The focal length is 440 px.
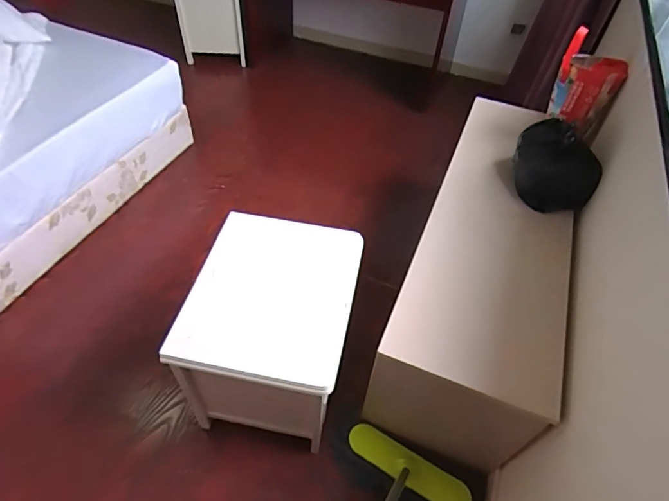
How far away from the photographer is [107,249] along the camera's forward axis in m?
1.811

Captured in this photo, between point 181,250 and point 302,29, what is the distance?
64.20 inches

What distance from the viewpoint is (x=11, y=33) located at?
5.686 feet

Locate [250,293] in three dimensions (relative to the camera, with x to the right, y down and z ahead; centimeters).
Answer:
(-20.9, 10.8, 109.0)

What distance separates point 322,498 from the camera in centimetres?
126.9

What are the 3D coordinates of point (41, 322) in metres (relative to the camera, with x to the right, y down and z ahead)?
(-1.061, 0.262, 1.589)

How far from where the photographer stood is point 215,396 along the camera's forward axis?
1.183m

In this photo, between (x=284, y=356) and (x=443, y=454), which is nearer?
(x=284, y=356)

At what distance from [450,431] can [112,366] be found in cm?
111.7

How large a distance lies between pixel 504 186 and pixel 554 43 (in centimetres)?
91.8

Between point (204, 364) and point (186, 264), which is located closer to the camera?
point (204, 364)

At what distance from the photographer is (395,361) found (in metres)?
0.987

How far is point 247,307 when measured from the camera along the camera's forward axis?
1.056m

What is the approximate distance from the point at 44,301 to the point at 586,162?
1.860 metres

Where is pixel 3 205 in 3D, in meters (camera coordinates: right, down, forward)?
(-1.057, -0.143, 1.401)

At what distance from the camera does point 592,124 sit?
137.1 cm

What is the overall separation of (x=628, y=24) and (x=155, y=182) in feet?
6.820

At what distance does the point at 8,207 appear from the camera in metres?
1.410

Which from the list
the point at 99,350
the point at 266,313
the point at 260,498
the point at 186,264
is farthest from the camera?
the point at 186,264

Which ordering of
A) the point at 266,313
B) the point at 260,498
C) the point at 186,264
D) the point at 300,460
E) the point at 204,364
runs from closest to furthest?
the point at 204,364 → the point at 266,313 → the point at 260,498 → the point at 300,460 → the point at 186,264

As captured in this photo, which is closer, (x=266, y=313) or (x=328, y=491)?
(x=266, y=313)

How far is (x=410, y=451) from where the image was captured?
128.0cm

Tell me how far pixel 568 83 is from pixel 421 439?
3.786 ft
